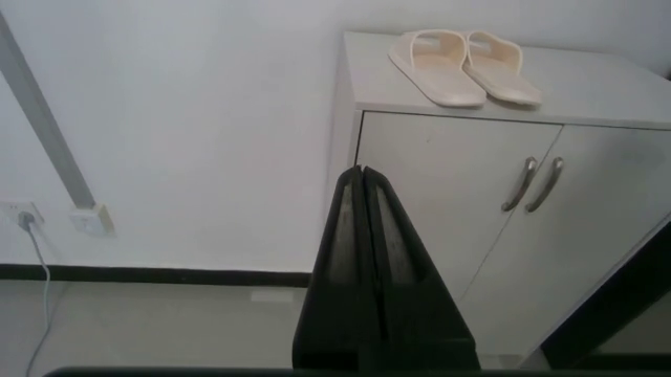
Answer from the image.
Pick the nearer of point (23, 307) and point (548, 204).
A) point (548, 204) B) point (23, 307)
A
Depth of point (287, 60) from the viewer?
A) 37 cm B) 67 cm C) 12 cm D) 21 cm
B
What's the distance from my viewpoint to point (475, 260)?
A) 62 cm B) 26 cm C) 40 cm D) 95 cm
A
